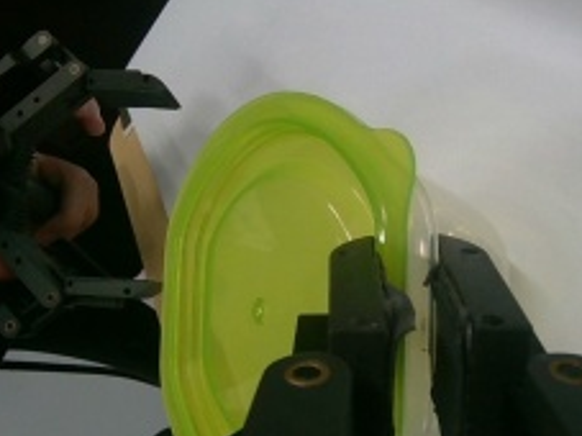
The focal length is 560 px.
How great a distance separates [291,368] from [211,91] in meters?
0.30

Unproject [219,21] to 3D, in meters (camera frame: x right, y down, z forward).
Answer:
(-0.046, -0.130, 0.385)

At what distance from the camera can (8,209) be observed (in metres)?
0.28

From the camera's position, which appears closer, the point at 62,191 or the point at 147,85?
the point at 147,85

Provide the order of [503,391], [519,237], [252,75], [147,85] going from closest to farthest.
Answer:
1. [503,391]
2. [519,237]
3. [147,85]
4. [252,75]

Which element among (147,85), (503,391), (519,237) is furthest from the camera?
(147,85)

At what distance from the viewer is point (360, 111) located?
0.802 ft

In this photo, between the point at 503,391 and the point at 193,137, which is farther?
the point at 193,137

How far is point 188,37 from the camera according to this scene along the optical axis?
0.41 metres

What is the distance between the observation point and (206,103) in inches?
14.01

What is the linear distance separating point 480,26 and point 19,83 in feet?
0.72

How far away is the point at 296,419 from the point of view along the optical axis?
0.214 feet

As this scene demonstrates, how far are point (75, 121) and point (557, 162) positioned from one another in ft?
0.76

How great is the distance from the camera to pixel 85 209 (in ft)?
1.09

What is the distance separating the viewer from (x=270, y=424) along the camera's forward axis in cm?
6.5

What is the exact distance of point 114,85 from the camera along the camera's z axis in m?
0.28

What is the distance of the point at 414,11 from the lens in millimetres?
241

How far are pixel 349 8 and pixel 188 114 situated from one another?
0.14 m

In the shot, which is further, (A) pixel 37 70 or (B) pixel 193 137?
(B) pixel 193 137

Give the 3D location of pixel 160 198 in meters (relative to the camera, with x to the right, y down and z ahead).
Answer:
(-0.080, -0.011, 0.359)

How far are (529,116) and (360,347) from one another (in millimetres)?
131

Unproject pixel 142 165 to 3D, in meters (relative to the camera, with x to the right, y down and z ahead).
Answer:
(-0.099, -0.035, 0.395)

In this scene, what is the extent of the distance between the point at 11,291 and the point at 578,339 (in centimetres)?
24.8
